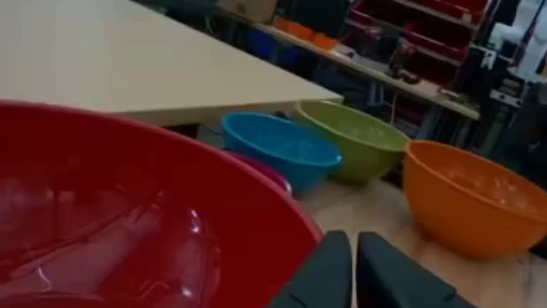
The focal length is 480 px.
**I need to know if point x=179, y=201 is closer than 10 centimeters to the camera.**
no

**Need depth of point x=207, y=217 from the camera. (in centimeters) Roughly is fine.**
33 centimeters

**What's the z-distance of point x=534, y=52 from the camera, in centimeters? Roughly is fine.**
268 centimeters

